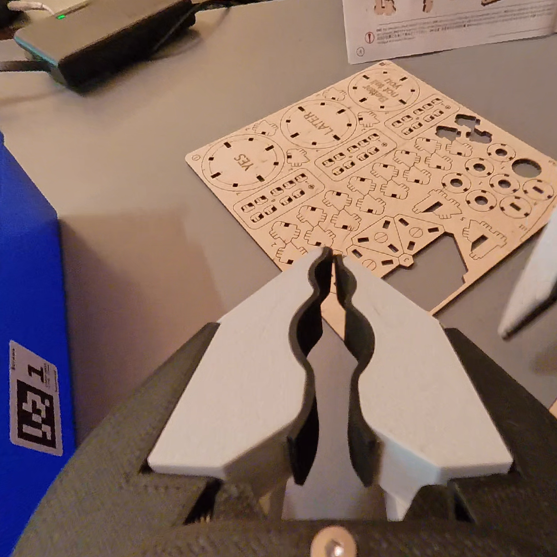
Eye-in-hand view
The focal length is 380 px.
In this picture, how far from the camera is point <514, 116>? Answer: Its depth is about 250 mm.
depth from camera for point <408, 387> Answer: I'd say 75 mm.
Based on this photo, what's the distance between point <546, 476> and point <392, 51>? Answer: roughly 335 mm
